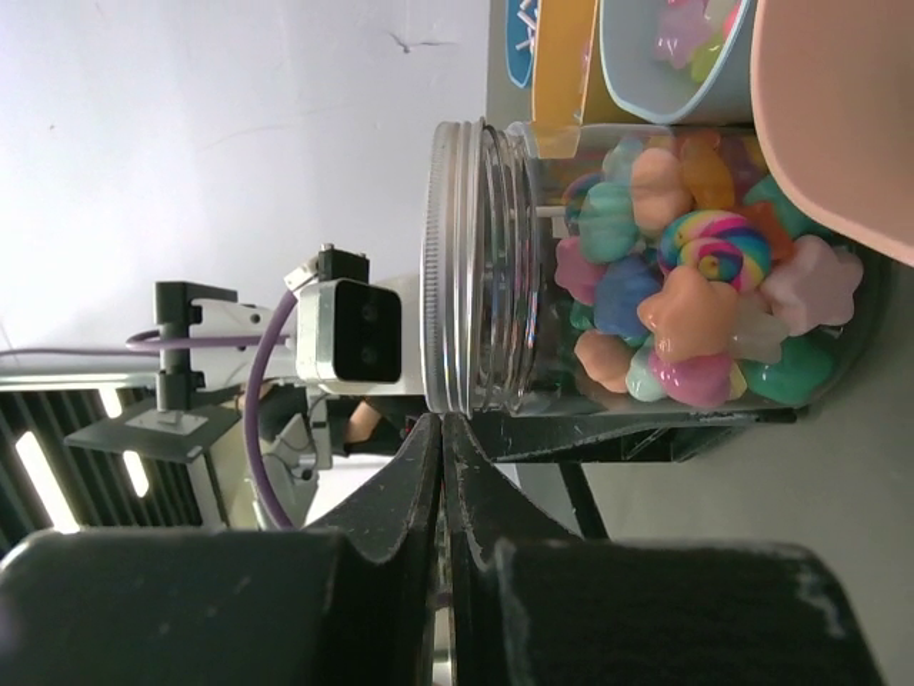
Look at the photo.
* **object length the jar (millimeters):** 116
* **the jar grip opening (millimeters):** 81
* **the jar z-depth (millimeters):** 147
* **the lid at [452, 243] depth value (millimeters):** 149
